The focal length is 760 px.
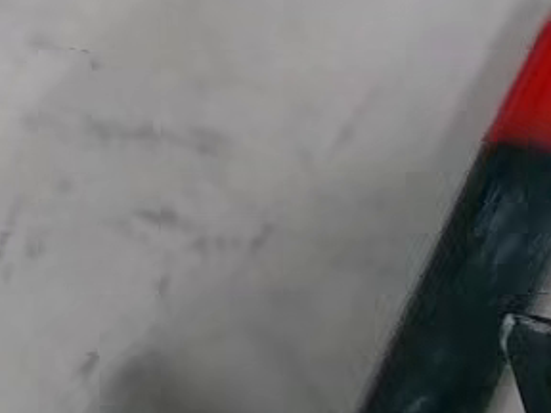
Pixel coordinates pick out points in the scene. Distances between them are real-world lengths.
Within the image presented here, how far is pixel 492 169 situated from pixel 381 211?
0.75 inches

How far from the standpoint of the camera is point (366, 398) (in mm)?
121

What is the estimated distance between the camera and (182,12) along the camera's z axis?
0.510 ft

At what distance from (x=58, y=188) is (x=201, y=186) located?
0.028m

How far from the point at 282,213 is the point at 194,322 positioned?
2.5cm

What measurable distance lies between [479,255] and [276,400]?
0.129 feet

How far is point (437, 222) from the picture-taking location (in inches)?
5.28

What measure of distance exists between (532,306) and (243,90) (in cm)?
6.4

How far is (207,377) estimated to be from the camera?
12.6 centimetres

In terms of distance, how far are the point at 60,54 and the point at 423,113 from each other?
0.073m

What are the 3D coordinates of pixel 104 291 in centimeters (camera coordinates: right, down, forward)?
(-3.1, 1.5, 13.4)

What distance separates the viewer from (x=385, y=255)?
133mm

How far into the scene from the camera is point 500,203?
0.125 m

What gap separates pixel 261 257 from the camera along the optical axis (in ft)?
0.441

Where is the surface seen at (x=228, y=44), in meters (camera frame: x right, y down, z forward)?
(-0.010, -0.032, 0.152)

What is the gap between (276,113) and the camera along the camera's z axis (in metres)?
0.145

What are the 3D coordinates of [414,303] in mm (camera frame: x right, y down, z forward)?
(22, 16, 125)

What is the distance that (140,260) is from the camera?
136mm
